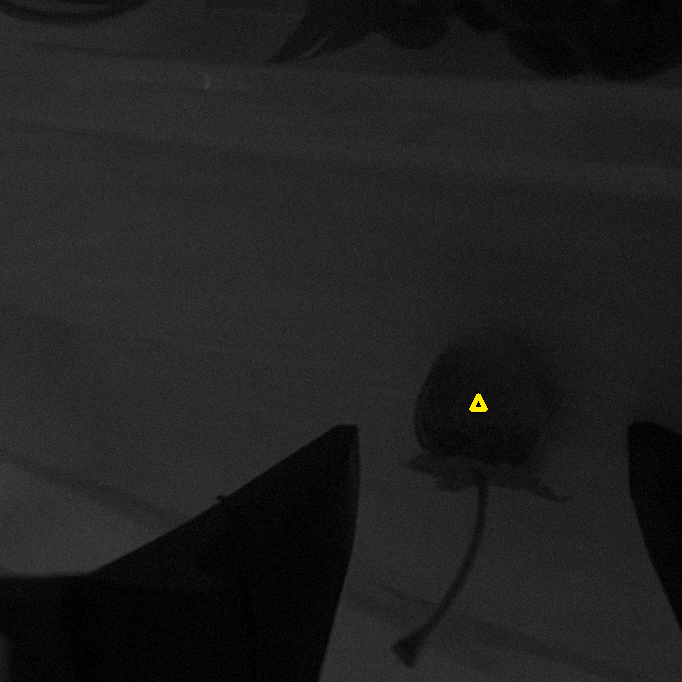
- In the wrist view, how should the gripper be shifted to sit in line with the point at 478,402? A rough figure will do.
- 3 millimeters left, 12 millimeters up
